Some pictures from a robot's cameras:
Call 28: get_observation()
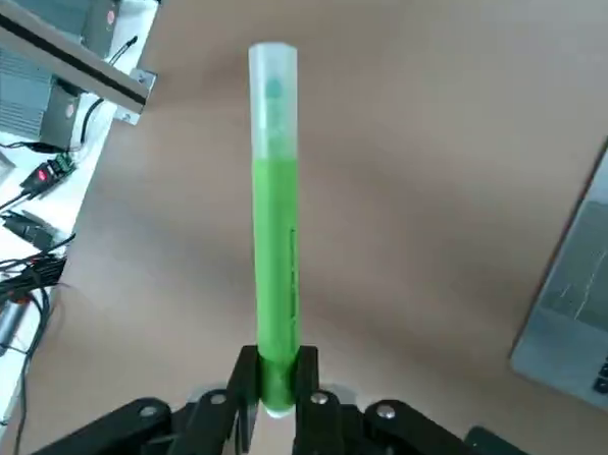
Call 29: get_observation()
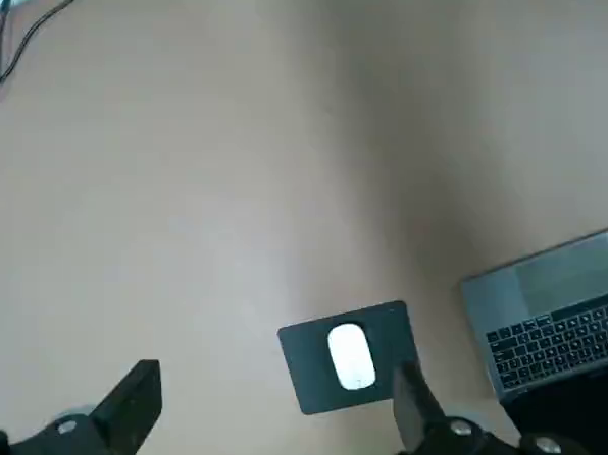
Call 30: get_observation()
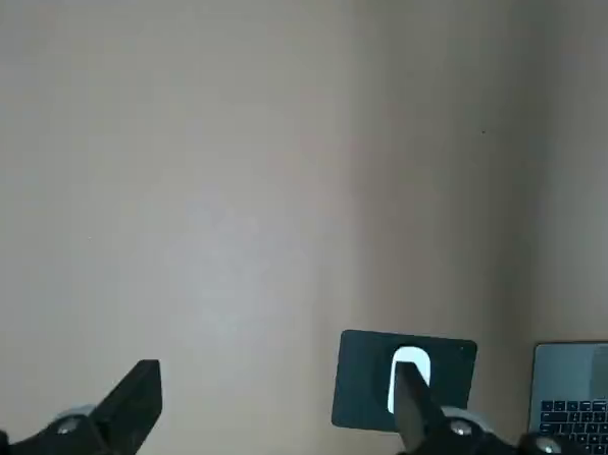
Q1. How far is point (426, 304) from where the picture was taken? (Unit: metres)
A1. about 0.590m

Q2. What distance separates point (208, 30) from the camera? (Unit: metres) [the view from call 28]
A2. about 0.551m

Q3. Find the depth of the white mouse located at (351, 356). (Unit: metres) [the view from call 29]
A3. about 0.623m

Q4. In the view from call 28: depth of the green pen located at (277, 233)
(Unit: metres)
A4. about 0.130m

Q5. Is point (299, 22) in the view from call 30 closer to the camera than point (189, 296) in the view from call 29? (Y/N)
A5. Y

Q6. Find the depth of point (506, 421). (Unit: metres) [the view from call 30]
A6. about 0.608m

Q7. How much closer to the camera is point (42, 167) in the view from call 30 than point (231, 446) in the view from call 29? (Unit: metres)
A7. 0.099m

